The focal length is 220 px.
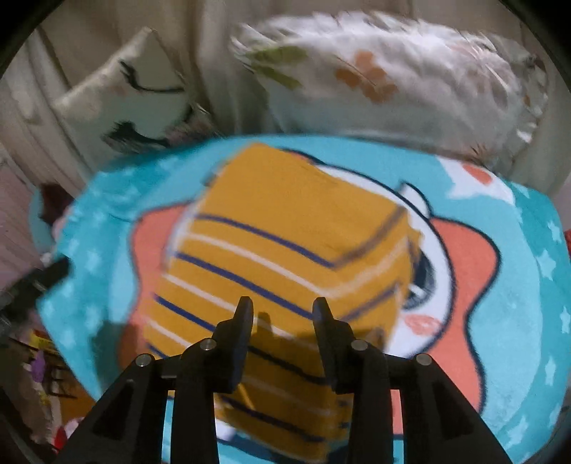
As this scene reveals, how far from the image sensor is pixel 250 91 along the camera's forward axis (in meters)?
0.319

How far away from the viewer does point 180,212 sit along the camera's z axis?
11.30 inches

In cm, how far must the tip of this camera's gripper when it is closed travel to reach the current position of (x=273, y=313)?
2.6

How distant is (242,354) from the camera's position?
8.4 cm

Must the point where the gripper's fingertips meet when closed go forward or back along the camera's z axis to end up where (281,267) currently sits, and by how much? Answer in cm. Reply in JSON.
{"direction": "forward", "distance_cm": 3.4}

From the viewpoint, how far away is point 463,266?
185 mm

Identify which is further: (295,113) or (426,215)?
(295,113)

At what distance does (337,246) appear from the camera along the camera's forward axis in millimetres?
167

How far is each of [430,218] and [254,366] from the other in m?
0.243

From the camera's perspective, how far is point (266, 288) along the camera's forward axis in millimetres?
158

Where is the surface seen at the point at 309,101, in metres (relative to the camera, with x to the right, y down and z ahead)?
(0.038, -0.206, 0.269)

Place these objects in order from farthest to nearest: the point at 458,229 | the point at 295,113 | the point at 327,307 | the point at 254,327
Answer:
the point at 295,113 > the point at 458,229 > the point at 254,327 > the point at 327,307

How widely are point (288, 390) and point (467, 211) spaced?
11.49 inches

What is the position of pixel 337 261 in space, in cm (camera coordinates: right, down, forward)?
(4.1, 1.2, 16.2)

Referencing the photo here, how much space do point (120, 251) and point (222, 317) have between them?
0.250 meters

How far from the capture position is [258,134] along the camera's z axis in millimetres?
413

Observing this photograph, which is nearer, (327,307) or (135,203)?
(327,307)

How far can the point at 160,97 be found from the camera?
25.9 centimetres

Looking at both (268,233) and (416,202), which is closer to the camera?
(268,233)

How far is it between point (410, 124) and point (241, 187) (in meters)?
0.251

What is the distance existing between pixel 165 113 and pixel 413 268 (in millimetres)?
439

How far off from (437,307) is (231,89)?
1.450 ft

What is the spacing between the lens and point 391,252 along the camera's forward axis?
16.3cm

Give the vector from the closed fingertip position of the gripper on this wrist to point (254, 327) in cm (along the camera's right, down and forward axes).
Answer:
(-2.1, 2.2, 1.8)

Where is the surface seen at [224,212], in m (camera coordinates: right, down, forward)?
(-0.051, -0.028, 0.187)

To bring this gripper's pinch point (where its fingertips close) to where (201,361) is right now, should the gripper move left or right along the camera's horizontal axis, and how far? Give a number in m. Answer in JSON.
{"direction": "left", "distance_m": 0.031}

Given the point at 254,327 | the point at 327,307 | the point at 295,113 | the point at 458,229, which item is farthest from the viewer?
the point at 295,113
